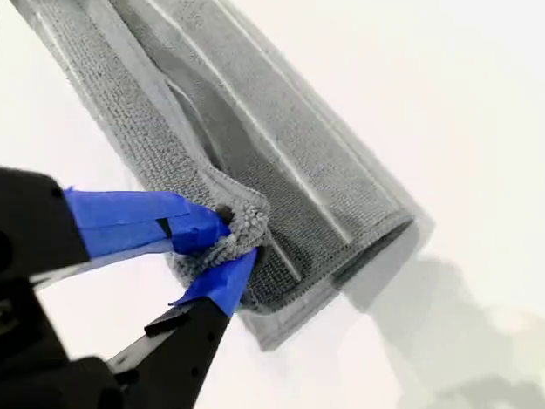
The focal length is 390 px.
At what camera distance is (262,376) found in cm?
25.2

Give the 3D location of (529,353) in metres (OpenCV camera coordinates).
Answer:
(0.102, 0.059, 0.155)

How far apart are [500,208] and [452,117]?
0.041m

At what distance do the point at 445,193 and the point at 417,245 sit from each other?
27 mm

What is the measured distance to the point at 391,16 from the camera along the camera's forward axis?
0.172 m

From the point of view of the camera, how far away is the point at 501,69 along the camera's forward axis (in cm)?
14.9

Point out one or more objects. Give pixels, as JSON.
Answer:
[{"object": "towel", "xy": [256, 143]}]

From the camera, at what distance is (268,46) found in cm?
20.9

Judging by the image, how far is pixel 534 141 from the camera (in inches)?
5.71

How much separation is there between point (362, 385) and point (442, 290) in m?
0.070

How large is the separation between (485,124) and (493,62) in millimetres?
23

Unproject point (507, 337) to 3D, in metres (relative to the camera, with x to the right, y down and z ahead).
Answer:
(0.095, 0.054, 0.159)

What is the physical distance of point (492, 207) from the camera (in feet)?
0.514

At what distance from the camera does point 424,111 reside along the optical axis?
16.8 cm

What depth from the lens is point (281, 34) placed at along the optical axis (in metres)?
0.208
